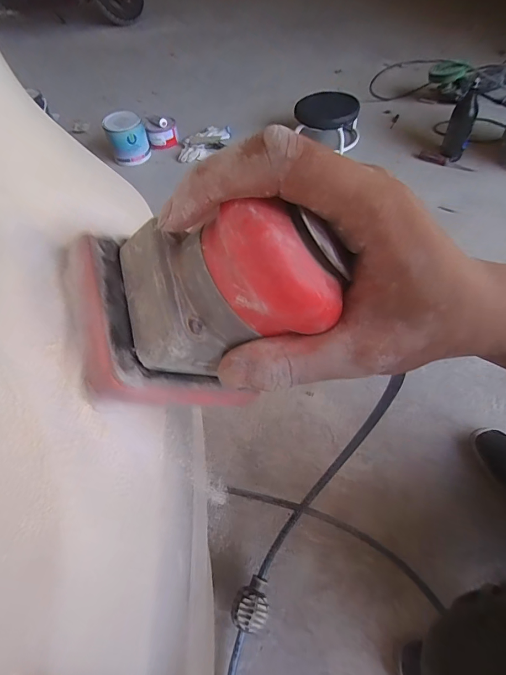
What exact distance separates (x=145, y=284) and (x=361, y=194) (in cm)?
8.3

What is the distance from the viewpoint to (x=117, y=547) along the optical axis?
11.2cm

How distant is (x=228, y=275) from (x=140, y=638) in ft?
0.387

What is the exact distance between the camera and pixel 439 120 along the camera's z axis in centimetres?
157.7

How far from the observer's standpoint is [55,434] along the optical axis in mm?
116

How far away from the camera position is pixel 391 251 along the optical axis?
0.128 metres

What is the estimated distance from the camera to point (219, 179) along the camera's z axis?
0.374ft

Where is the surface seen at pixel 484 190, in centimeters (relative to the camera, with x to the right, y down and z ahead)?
(84.0, -53.4, 132.6)

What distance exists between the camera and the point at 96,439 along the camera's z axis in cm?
12.4

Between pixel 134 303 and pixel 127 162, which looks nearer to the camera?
pixel 134 303

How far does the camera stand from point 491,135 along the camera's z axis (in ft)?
5.076

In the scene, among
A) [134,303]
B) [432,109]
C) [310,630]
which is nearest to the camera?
[134,303]

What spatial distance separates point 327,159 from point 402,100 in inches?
80.49

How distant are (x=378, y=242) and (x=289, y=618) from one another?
675 millimetres

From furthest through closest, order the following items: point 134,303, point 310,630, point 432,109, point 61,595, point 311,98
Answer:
point 432,109, point 311,98, point 310,630, point 134,303, point 61,595

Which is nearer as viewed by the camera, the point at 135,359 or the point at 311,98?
the point at 135,359

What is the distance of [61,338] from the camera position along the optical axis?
5.22 inches

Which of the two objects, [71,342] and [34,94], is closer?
[71,342]

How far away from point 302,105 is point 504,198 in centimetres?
83.1

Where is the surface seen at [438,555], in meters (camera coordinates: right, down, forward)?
(0.336, 0.396, 0.662)

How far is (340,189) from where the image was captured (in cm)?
11.7

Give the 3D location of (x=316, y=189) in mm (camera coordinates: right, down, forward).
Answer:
(20, -47, 115)

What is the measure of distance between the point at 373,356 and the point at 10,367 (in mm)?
125
